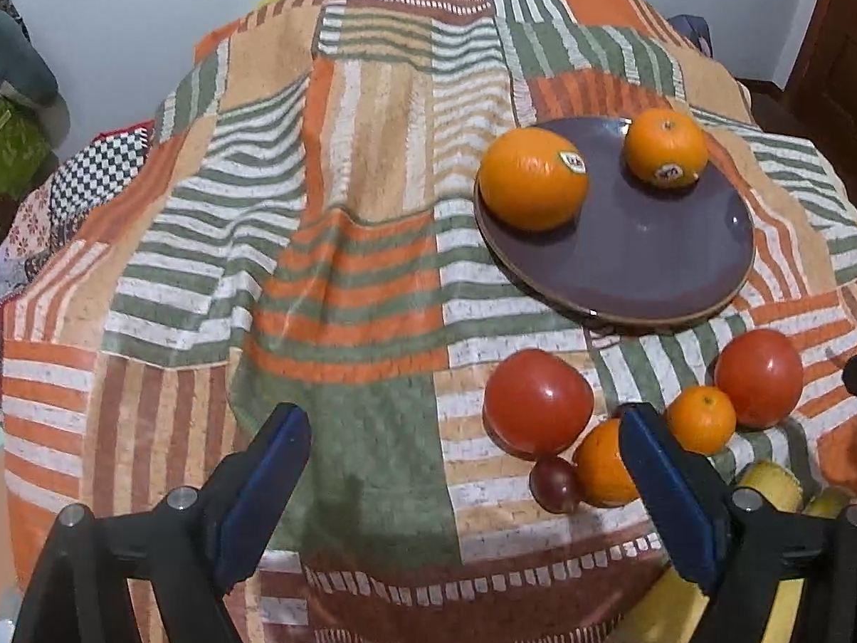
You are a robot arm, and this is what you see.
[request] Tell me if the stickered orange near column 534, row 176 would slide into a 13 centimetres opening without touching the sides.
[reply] yes
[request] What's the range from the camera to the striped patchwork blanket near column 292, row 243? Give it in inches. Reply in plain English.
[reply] The distance from the camera to the striped patchwork blanket near column 292, row 243 is 10.4 inches.
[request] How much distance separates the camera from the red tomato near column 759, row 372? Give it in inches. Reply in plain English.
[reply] The red tomato near column 759, row 372 appears at a camera distance of 6.7 inches.
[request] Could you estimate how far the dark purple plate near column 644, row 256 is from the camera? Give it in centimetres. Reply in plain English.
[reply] The dark purple plate near column 644, row 256 lies at roughly 26.0 centimetres from the camera.
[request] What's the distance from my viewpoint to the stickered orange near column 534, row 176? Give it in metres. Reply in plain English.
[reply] The stickered orange near column 534, row 176 is at a depth of 0.237 metres.
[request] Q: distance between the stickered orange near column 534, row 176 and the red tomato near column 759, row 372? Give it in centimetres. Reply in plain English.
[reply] The real-world distance between the stickered orange near column 534, row 176 and the red tomato near column 759, row 372 is approximately 15.8 centimetres.
